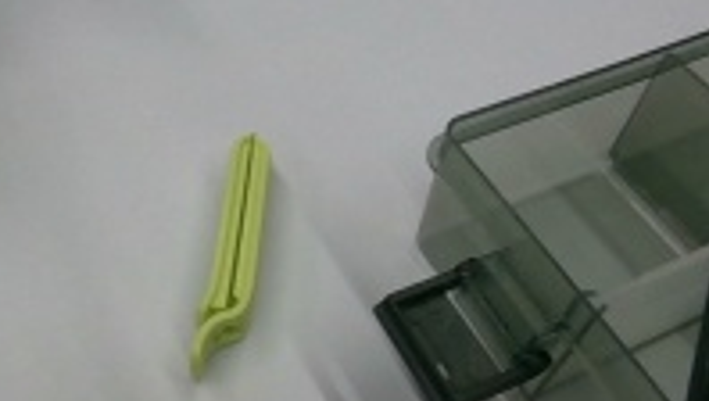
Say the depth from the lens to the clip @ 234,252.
18.0 cm
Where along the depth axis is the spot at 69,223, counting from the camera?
19.2 cm
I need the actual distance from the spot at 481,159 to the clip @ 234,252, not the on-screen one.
6.2 cm
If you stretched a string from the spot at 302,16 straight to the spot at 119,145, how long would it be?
7.8 cm
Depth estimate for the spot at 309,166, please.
21.4 cm
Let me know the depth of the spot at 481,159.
18.9 cm
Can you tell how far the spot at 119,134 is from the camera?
21.3 cm
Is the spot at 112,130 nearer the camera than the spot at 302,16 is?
yes
